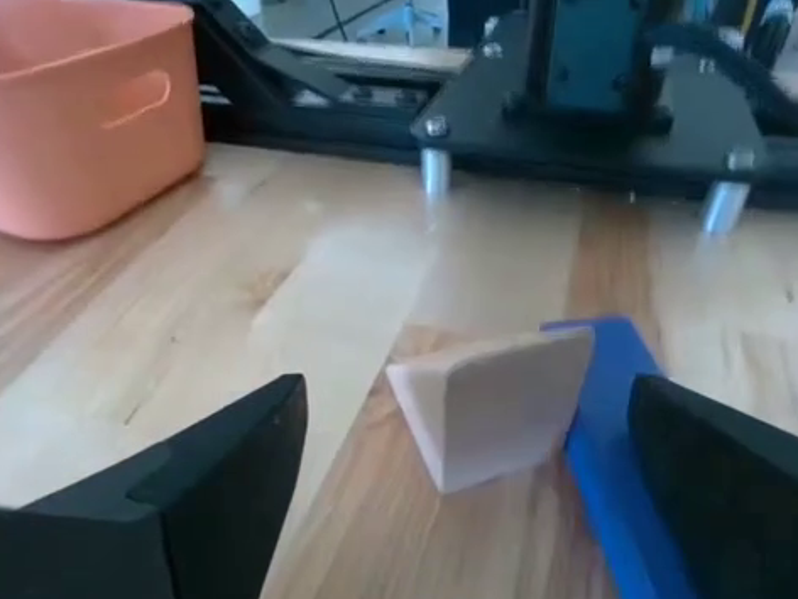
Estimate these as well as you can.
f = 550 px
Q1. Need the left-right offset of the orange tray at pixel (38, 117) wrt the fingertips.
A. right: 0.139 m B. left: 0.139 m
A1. B

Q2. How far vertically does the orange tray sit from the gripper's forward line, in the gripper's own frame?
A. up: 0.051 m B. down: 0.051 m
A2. A

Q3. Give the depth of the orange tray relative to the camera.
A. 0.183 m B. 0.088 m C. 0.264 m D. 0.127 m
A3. A

